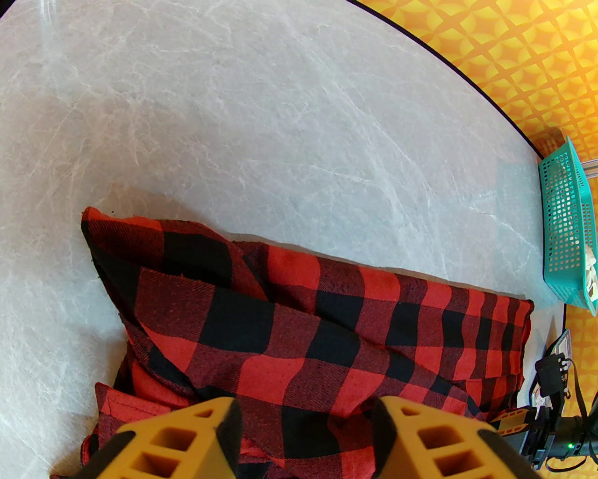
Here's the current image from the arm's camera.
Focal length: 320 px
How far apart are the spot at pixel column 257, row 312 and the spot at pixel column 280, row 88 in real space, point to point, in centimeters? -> 17.4 centimeters
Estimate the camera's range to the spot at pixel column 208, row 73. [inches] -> 7.9 inches
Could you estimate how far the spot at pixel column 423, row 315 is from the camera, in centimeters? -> 26.2 centimeters
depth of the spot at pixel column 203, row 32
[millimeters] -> 202 millimeters
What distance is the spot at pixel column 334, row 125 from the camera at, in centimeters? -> 24.9 centimeters
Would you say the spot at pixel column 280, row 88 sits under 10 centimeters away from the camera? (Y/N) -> N
